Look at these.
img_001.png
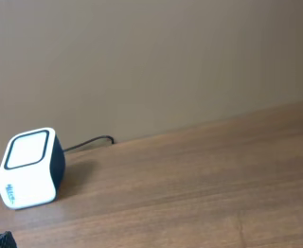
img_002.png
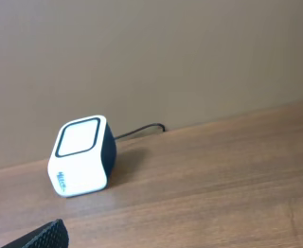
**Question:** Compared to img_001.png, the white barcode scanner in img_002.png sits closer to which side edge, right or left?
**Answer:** right

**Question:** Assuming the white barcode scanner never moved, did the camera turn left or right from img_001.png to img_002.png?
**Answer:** left

